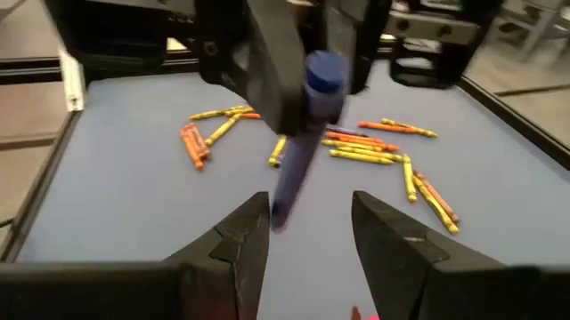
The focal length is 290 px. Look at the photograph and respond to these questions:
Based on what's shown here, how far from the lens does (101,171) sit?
39.0cm

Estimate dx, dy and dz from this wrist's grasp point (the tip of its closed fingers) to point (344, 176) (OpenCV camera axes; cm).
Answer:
(7.5, 0.6, 29.1)

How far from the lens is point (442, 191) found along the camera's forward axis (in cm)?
38.6

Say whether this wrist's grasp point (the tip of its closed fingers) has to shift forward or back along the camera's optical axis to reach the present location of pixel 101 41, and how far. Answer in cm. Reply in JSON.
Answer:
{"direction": "forward", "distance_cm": 2.0}

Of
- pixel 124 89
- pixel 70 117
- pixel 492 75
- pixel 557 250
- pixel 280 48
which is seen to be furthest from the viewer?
pixel 492 75

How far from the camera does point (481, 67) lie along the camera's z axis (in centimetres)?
282.1

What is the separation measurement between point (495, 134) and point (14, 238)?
683mm

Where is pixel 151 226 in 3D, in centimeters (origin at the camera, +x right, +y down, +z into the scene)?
(-15.0, 7.8, 33.1)

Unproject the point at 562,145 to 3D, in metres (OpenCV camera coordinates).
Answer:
(0.436, -0.020, 0.445)

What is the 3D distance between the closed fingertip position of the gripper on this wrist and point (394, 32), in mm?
86

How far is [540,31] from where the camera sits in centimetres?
296.4

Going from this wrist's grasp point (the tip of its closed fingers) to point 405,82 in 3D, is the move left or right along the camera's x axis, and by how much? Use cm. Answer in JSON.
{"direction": "right", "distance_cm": 5.4}

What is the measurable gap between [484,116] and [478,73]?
9.037 ft

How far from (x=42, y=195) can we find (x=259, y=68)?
40.8 cm

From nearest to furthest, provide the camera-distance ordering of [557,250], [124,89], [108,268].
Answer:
1. [108,268]
2. [557,250]
3. [124,89]

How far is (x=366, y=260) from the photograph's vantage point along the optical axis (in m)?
0.092

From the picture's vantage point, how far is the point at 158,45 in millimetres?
134

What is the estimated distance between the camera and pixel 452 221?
34.8 centimetres

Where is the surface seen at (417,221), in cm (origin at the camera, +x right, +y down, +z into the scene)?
(3.7, 1.7, 7.8)

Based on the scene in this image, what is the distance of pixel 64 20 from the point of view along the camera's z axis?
11.2cm

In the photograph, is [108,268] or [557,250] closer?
[108,268]

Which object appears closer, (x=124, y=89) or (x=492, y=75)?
(x=124, y=89)

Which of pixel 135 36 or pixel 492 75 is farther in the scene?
pixel 492 75

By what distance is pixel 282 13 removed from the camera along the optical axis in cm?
7.5

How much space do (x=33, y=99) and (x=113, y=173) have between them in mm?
2110

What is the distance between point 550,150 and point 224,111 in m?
0.524

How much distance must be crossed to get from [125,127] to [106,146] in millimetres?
48
